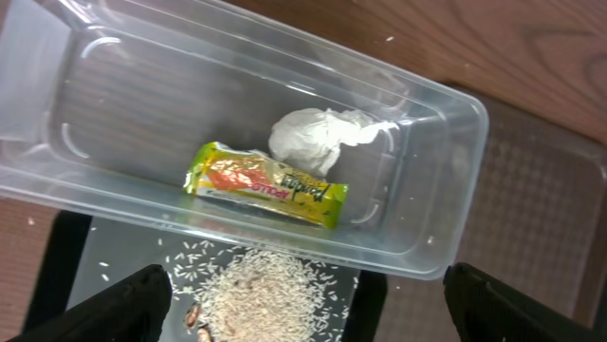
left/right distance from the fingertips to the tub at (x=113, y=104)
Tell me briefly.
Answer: Maybe 161 mm to the left.
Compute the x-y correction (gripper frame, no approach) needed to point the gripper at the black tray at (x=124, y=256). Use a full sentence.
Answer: The gripper should go 156 mm to the left and 110 mm down.
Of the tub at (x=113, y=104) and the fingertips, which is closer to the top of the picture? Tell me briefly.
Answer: The tub at (x=113, y=104) is nearer the top of the picture than the fingertips.
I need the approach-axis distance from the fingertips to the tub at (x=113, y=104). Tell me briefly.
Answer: Around 183 mm forward.
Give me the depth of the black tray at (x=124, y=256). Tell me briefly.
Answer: Close to 264 mm.
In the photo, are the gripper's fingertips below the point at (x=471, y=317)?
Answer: No.
